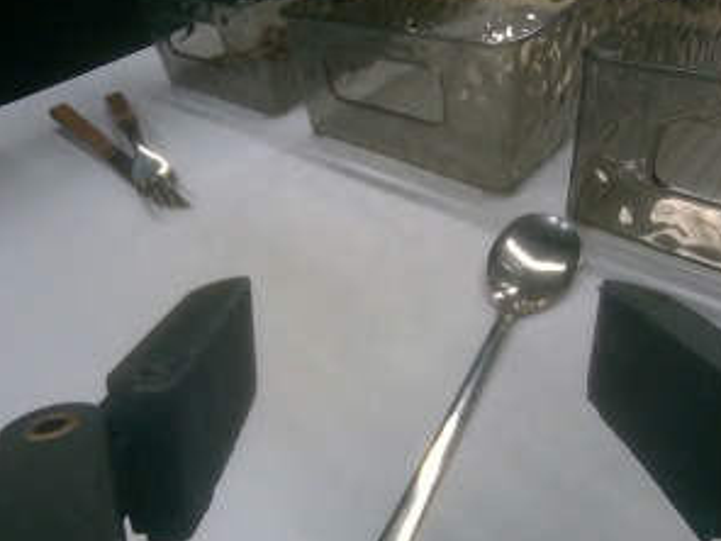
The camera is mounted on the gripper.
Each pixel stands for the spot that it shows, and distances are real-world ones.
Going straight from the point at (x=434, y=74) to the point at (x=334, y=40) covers 0.065m.
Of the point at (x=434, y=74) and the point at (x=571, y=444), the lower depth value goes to the point at (x=571, y=444).
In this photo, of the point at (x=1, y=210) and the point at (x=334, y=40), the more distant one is the point at (x=1, y=210).
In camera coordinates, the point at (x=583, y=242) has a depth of 0.233m.
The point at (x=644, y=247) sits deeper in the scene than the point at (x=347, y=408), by 0.035m.
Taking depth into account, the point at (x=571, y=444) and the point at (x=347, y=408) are 0.076m apart.
